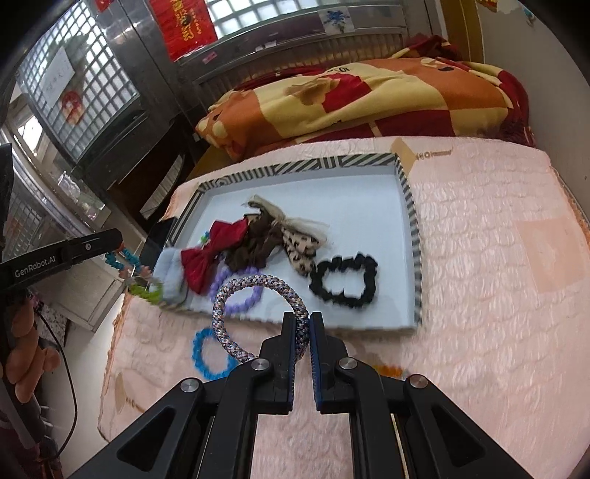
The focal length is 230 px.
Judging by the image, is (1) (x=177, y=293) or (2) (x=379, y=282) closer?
(2) (x=379, y=282)

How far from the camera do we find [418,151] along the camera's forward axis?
0.929 feet

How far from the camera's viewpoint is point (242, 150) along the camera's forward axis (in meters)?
0.381

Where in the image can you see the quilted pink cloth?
(498, 295)

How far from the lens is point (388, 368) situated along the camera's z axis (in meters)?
0.168

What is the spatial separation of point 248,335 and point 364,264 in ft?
0.457

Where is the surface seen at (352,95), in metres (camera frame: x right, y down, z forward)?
(0.089, -0.268, 0.291)

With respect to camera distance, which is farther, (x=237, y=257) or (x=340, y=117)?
(x=340, y=117)

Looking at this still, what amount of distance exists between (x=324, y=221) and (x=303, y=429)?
231mm

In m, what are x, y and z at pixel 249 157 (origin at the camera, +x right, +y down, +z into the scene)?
(-0.093, -0.202, 0.403)

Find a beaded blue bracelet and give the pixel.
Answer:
(207, 356)

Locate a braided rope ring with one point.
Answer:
[258,317]

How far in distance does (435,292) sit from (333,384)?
173mm

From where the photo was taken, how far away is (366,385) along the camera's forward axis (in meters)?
0.063

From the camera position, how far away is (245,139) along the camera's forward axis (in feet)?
1.171

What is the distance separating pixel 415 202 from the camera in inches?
9.99

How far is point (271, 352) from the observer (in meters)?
0.086

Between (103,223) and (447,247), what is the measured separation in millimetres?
2267

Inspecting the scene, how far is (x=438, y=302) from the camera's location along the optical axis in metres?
0.185

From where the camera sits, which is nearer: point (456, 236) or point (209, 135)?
point (456, 236)
